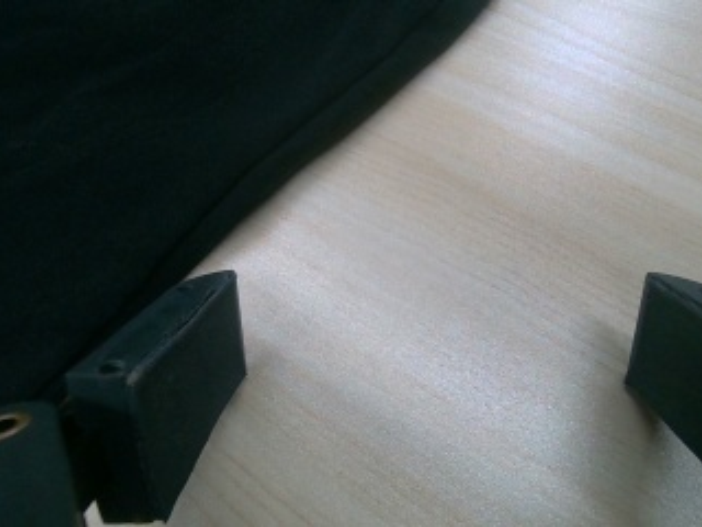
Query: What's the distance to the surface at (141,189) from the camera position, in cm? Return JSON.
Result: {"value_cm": 13.4}
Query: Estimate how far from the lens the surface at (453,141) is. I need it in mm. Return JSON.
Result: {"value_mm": 136}
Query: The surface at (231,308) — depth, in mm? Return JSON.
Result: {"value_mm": 85}
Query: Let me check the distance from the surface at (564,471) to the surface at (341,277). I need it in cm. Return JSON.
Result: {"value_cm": 6.6}
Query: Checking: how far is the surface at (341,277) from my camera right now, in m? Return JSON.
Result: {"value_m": 0.121}
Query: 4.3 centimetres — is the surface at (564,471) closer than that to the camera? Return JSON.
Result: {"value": false}
